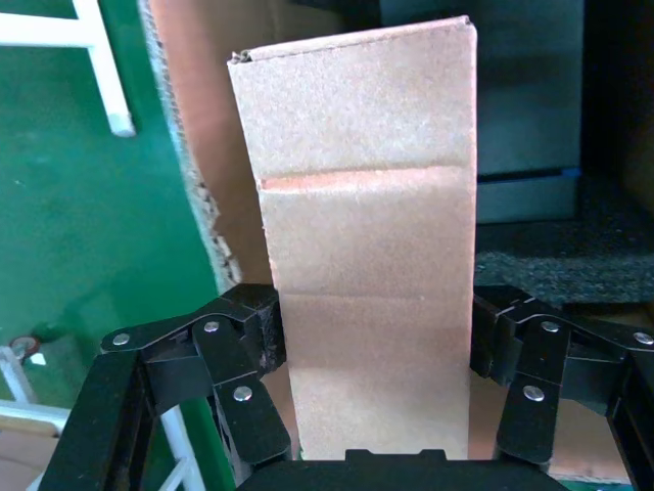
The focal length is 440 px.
| viewer distance to the point at (22,428) | 1.19 m |
| viewer distance to the point at (208,287) | 1.40 m |
| viewer distance to the point at (488,29) | 0.43 m |
| viewer distance to the point at (168,311) | 1.47 m |
| viewer distance to the point at (206,279) | 1.39 m |
| viewer distance to the point at (493,97) | 0.45 m |
